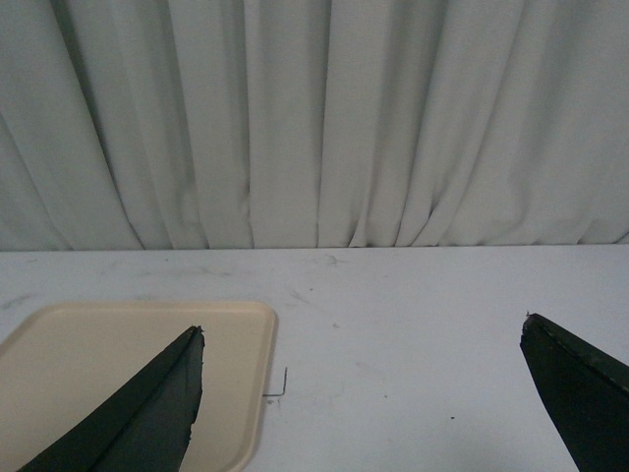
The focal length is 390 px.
I'm trying to tell which is farther from the camera, point 420,289 or point 378,32.
=> point 420,289
Determine the additional camera distance of point 568,247 over point 536,83.
=> around 14.9 cm
Give the depth of point 115,29 relative to the camera.
=> around 42.0 cm
what is distance between the plate located at 98,364 and point 115,29
=> around 36.5 cm
